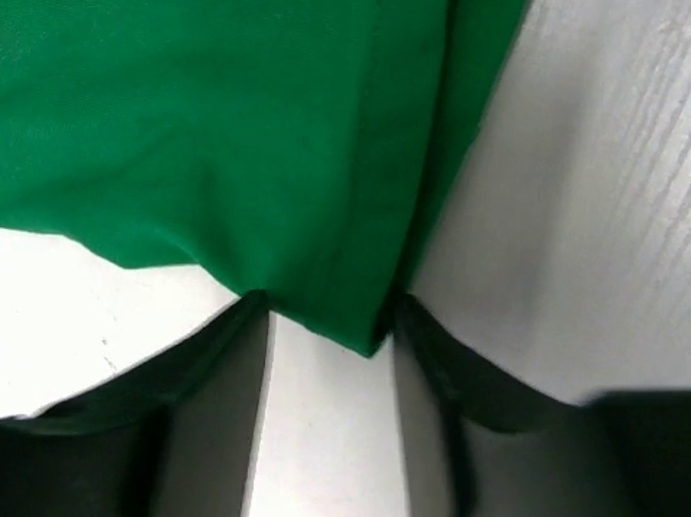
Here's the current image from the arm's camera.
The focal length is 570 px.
> please estimate depth for point (x=244, y=110)
13.5 centimetres
> From this vantage point, how far off is point (x=323, y=257)?
14.1 centimetres
> Estimate the distance that separates point (x=585, y=131) and point (x=171, y=100).
9.8 centimetres
> Give me the depth of point (x=171, y=100).
14.2 centimetres
> Let me know the depth of point (x=249, y=296).
13.8 centimetres
> What is the distance between the camera and point (x=275, y=141)?
13.5 centimetres
> Is point (x=506, y=199) nearer than 20 centimetres to the camera or not?
yes
> Work out how far point (x=244, y=110) is from point (x=506, y=199).
6.5 centimetres
